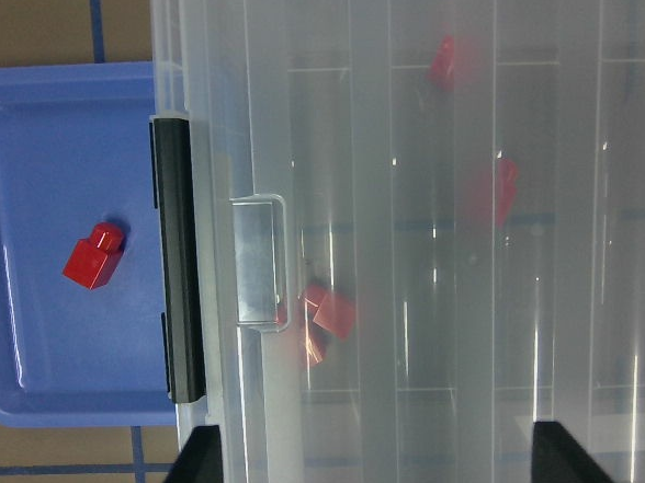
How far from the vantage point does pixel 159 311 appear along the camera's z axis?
0.49 m

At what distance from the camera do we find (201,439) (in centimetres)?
13.4

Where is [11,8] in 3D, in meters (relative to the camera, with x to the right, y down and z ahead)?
(-0.281, -0.211, 0.467)

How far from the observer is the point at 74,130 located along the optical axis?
474 millimetres

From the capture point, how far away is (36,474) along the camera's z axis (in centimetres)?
51.3

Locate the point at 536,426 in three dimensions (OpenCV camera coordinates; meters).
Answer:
(0.060, 0.052, 0.139)

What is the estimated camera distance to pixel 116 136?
0.47 meters

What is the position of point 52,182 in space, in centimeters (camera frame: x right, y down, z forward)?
(-25.2, -5.5, 48.0)

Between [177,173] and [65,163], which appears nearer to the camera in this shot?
[177,173]

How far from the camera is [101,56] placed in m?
0.47

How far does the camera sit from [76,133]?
0.47 meters

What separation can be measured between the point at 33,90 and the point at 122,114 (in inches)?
3.00

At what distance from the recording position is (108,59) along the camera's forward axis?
1.533 ft

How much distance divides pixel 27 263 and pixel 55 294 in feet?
0.13

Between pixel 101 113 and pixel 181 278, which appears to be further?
pixel 101 113

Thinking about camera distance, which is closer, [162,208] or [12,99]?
[162,208]

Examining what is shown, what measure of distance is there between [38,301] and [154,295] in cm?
11.2

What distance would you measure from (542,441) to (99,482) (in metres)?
0.51

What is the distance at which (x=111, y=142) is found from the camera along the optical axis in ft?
1.55

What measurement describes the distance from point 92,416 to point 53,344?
8.1 cm

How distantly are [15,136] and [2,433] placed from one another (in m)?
0.29
